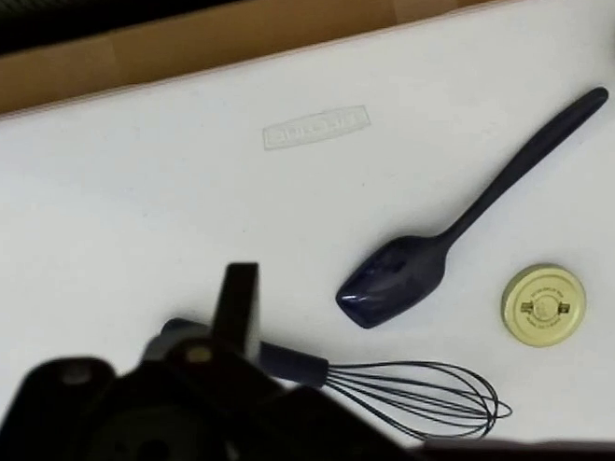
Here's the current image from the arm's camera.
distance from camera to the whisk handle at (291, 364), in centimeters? Approximately 51.2 centimeters.
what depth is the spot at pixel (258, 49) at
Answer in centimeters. Approximately 50.5 centimeters.
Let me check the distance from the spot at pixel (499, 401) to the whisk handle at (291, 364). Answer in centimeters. Approximately 18.0 centimeters.
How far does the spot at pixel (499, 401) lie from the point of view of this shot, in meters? Approximately 0.560 meters.
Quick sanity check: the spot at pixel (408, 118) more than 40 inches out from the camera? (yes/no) No.
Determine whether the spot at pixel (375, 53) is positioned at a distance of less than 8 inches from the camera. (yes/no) No.
